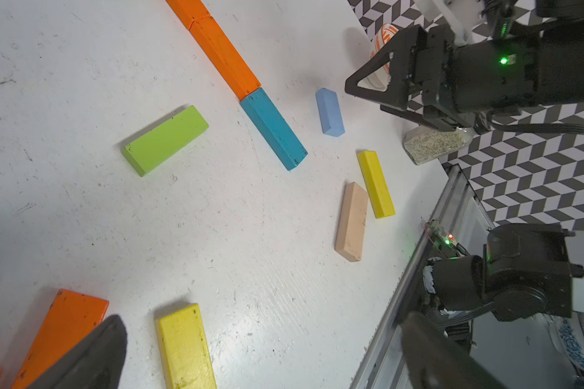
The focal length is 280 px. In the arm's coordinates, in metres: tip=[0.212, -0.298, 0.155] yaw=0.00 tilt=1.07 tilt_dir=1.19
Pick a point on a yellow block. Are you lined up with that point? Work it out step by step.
Yellow block: pixel (181, 332)
Where the gripper would land if lowered straight down: (144, 320)
Offset right in the picture ≈ 0.022 m
Offset up in the picture ≈ -0.007 m
Picture right, in the arm's axes = (cos(yaw), sin(yaw)) = (cos(0.00), sin(0.00)) = (1.000, 0.000)
Picture up, in the arm's axes = (-sin(yaw), cos(yaw)) = (0.000, 1.000)
Move = offset right · picture right + offset up · picture up = 0.022 · (1.000, 0.000) + (-0.007) · (0.000, 1.000) = (0.022, -0.007) m
New position = tip + move = (0.212, -0.298) + (0.022, -0.007) = (0.234, -0.305) m
Length of the move = √(0.022² + (-0.007)²) = 0.023 m
Lined up (within 0.02 m)? 0.023 ≥ 0.02, so no
